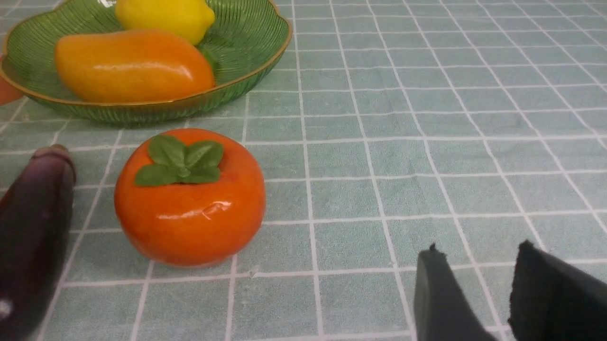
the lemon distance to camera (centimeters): 41
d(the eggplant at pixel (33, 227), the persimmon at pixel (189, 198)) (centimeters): 9
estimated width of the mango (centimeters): 6
